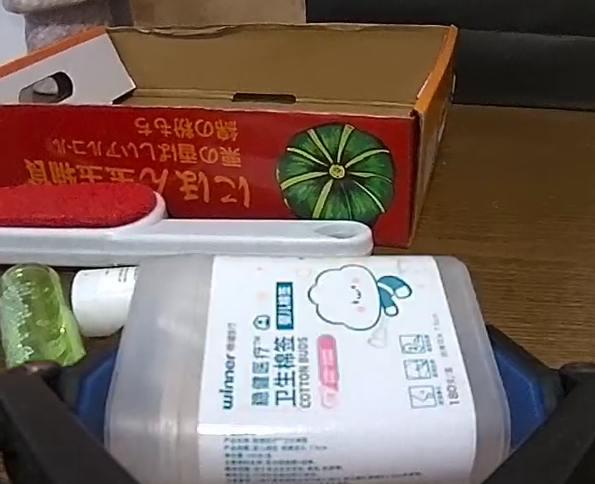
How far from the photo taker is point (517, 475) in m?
0.066

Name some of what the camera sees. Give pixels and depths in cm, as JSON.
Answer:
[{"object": "cotton bud box", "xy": [310, 361], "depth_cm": 11.8}, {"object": "red cardboard box", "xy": [186, 154], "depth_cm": 31.9}]

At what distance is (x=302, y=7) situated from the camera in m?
0.542

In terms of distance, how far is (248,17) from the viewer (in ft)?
1.825

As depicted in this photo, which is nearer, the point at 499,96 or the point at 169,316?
the point at 169,316

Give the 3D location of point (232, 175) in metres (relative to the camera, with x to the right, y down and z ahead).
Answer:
(-0.034, -0.034, 0.319)

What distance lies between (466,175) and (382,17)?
188 millimetres

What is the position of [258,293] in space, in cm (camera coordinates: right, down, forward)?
(-0.8, 1.1, 13.2)

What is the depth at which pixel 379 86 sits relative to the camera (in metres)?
0.501

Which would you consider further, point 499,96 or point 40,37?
point 40,37

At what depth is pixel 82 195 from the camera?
32.2 centimetres

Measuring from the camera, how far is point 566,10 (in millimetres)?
448

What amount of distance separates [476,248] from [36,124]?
0.260m

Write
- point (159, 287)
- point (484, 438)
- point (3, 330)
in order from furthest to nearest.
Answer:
point (3, 330), point (159, 287), point (484, 438)

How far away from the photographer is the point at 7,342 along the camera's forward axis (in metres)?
0.217

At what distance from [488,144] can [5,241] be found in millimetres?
326

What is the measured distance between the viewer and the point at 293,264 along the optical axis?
140 millimetres

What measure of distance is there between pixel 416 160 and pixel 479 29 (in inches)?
9.98
